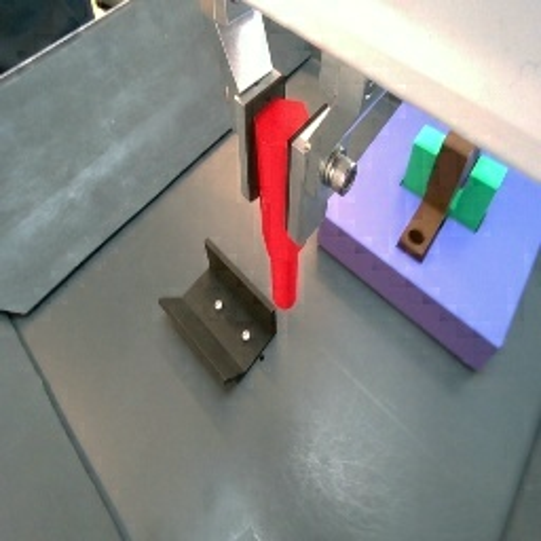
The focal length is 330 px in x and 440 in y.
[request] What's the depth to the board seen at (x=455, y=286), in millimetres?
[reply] about 373 mm
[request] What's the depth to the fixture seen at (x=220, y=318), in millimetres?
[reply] about 426 mm
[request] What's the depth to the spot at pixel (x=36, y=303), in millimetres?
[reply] about 452 mm
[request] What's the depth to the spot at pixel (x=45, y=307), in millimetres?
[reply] about 454 mm
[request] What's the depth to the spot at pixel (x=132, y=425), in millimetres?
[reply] about 378 mm
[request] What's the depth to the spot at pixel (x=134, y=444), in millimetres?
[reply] about 369 mm
